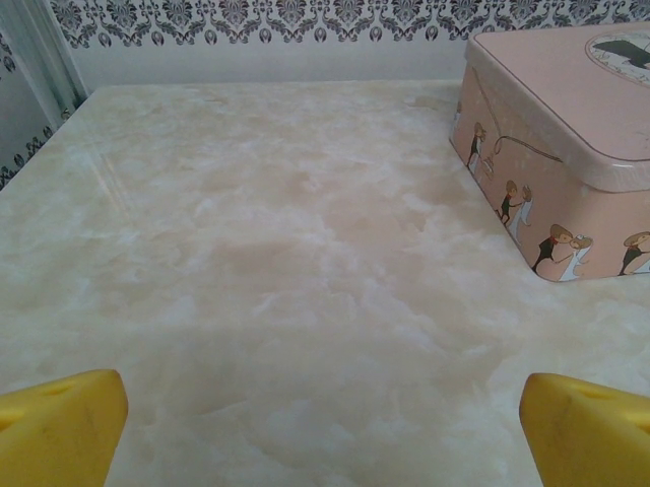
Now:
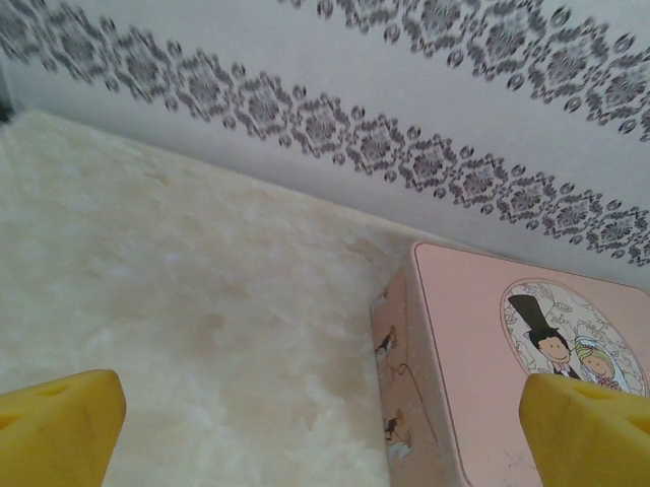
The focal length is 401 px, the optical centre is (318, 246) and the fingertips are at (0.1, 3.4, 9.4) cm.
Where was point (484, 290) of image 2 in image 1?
[564, 47]
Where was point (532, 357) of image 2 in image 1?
[641, 74]
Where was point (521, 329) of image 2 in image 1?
[618, 60]
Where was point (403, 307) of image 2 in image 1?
[480, 94]
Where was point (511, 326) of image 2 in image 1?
[605, 60]
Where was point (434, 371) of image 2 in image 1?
[529, 101]
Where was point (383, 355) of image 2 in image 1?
[475, 160]
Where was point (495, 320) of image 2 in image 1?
[584, 60]
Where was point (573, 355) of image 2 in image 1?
out of view
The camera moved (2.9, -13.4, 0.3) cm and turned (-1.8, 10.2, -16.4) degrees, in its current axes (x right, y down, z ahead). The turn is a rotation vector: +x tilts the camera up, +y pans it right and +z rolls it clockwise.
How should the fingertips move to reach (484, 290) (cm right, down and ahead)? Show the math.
Same point in image 1: (564, 47)
Lens distortion: small
With the camera's turn undone = (564, 47) rotated by (1.8, -10.2, 16.4) degrees = (520, 113)
Shift in y = 113 - 290 = -177 px
Pixels from centre = 113 - 246 = -133 px
Depth = (focal length * move down - pixels from centre * move ahead) / shift = (401 * (-13.4) - (-133) * 0.3) / (-177) = (-5373.4 - (-39.9)) / (-177) = -5333.5 / (-177) = 30.1 cm
Right of the camera = (x - centre x) * depth / focal length = (484 - 318) * 30.1 / 401 = 12.5 cm
Down from the camera = (y - centre y) * depth / focal length = (290 - 246) * 30.1 / 401 = 3.3 cm
From the fingertips = (right, down, depth) - fingertips = (12.5, 3.3, 30.1) - (0.1, 3.4, 9.4) = (12.4, -0.1, 20.7) cm
Between the fingers? no
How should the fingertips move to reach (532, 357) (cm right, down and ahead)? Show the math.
Same point in image 1: (641, 74)
Lens distortion: small
With the camera's turn undone = (641, 74) rotated by (1.8, -10.2, 16.4) degrees = (571, 159)
Shift in y = 159 - 357 = -198 px
Pixels from centre = 159 - 246 = -87 px
Depth = (focal length * move down - pixels from centre * move ahead) / shift = (401 * (-13.4) - (-87) * 0.3) / (-198) = (-5373.4 - (-26.1)) / (-198) = -5347.3 / (-198) = 27.0 cm
Right of the camera ≈ 14.6 cm
Down from the camera ≈ 7.6 cm
From the fingertips = (right, down, depth) - fingertips = (14.6, 7.6, 27.0) - (0.1, 3.4, 9.4) = (14.5, 4.2, 17.6) cm
Between the fingers? no
